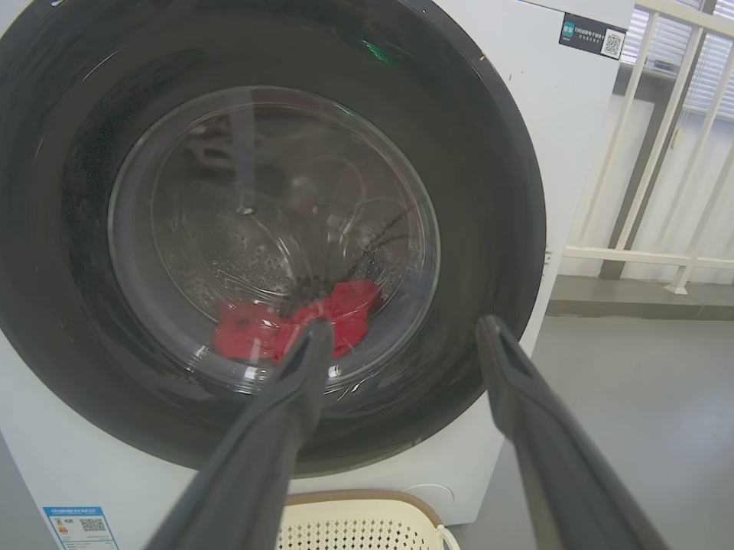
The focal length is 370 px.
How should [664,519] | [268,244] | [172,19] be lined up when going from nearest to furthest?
[172,19] < [268,244] < [664,519]

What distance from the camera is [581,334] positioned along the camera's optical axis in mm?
1253

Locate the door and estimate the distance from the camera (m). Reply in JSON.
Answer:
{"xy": [30, 267], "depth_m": 0.320}

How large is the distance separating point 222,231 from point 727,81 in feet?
5.792

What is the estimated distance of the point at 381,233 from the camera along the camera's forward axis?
0.424m

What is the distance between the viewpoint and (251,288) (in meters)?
0.471

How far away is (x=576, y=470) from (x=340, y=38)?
293 mm

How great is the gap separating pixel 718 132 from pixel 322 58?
178.3 centimetres

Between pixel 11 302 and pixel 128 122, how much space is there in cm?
16.8

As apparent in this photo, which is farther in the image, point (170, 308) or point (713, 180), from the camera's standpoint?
point (713, 180)

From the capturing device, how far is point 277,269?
0.466 meters

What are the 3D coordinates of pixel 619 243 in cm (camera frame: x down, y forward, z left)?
(-13.7, 146.7, -107.2)

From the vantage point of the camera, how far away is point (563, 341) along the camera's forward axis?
1195 millimetres

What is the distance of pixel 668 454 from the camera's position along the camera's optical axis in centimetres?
74.7

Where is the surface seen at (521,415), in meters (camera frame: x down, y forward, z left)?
(0.027, 0.068, -0.030)

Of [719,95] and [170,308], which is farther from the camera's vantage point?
[719,95]

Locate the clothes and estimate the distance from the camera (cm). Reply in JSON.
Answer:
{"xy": [251, 337], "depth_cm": 45.0}

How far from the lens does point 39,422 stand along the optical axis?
1.313 feet

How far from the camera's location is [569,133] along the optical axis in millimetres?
339
